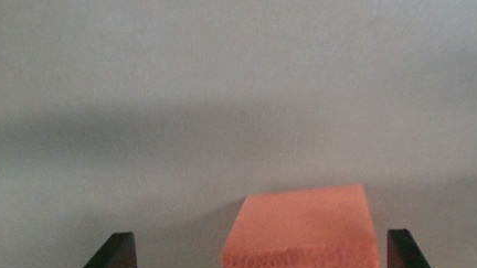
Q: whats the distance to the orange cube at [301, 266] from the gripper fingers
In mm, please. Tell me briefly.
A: The distance from the fingertips to the orange cube at [301, 266] is 18 millimetres.
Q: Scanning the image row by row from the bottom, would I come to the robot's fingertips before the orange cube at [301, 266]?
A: No.
